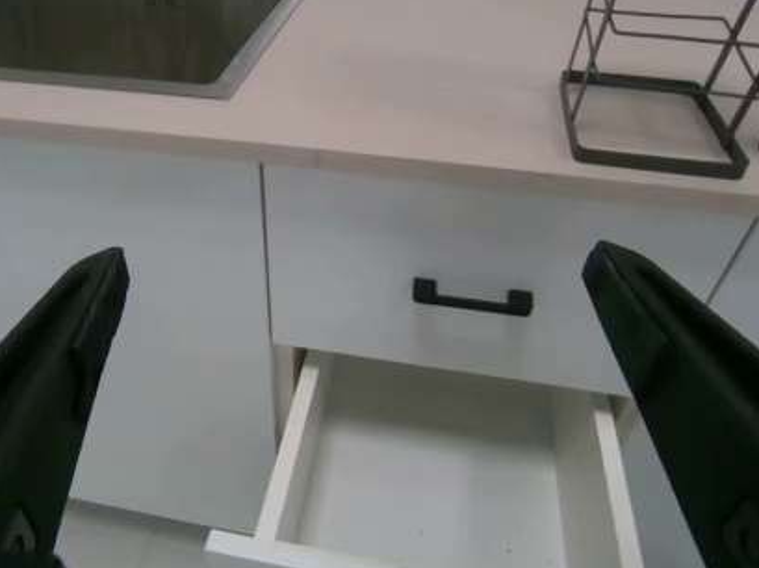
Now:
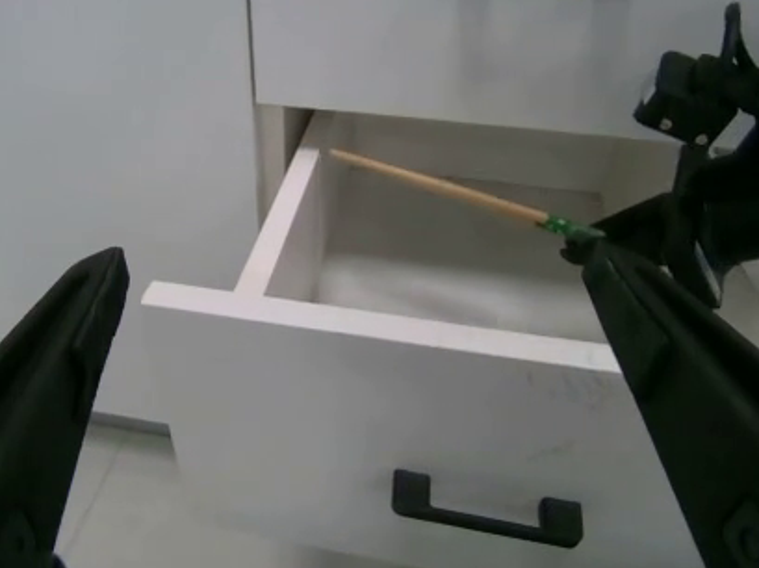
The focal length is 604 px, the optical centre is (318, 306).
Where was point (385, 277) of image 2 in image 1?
[369, 436]
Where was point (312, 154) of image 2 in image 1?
[314, 371]
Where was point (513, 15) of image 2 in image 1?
[454, 315]
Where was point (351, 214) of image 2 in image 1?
[344, 373]
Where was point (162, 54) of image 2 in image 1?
[207, 313]
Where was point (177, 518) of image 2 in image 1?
out of view
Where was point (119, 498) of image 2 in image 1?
out of view
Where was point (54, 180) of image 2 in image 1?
[120, 373]
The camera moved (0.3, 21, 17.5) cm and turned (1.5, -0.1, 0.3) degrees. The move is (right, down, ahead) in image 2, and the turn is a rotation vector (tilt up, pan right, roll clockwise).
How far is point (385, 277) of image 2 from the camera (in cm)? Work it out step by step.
Match in image 1: (369, 436)
Lens distortion: small
Without the rotation = (369, 436) rotated by (-1.5, 0.1, -0.3) degrees = (371, 452)
Parallax in y = 452 - 277 = 175 px
Pixels from centre = 452 - 306 = 146 px
Depth = (focal length · move down - pixels from centre · move ahead) / parallax = (604 · 21 - 146 · 17.5) / 175 = (12684 - 2555) / 175 = 10129 / 175 = 57.9 cm
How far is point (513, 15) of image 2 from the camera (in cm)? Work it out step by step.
Match in image 1: (454, 315)
Lens distortion: small
Without the rotation = (454, 315) rotated by (-1.5, 0.1, -0.3) degrees = (455, 330)
Parallax in y = 330 - 15 = 315 px
Pixels from centre = 330 - 306 = 24 px
Depth = (focal length · move down - pixels from centre · move ahead) / parallax = (604 · 21 - 24 · 17.5) / 315 = (12684 - 420) / 315 = 12264 / 315 = 38.9 cm
